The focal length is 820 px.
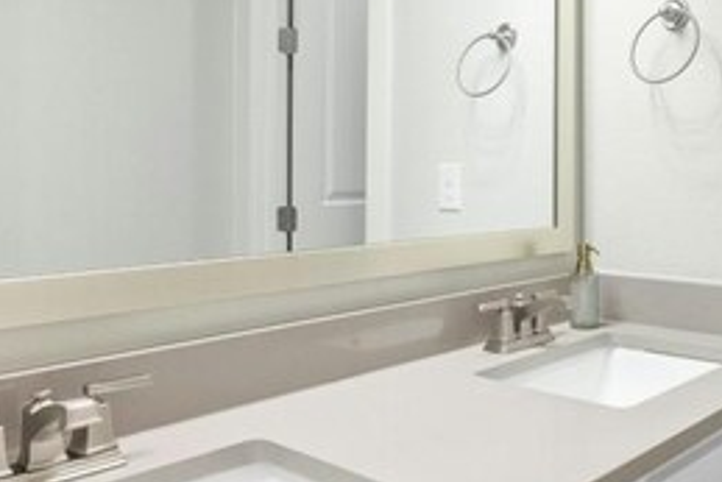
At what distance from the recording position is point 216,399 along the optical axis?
47.6 inches

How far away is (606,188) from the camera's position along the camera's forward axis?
5.78 ft

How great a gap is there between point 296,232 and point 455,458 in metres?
0.50

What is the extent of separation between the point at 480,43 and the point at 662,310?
675 millimetres

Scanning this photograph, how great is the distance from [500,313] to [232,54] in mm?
676

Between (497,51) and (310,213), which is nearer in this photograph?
(310,213)

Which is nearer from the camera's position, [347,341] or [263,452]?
[263,452]

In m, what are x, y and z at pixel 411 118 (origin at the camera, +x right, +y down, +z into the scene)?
(0.10, -0.23, 1.56)

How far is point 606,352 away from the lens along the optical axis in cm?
164

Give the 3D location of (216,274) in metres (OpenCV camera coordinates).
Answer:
(-0.19, 0.04, 1.24)

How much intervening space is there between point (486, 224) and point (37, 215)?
0.85 meters

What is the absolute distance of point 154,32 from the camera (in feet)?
3.85

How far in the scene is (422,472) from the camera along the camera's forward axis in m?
0.94

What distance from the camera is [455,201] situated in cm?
161

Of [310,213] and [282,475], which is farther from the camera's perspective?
[310,213]

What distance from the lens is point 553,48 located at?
5.72 feet

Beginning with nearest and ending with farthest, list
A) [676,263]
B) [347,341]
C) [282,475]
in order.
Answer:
[282,475] < [347,341] < [676,263]

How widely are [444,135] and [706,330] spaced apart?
0.66 metres

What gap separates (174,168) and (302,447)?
42 centimetres

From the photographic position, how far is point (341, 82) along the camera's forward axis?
141cm

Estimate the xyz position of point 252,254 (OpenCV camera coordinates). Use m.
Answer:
(-0.15, 0.02, 1.29)

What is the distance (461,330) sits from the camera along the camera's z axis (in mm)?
1564

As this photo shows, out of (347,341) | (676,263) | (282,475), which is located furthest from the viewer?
(676,263)
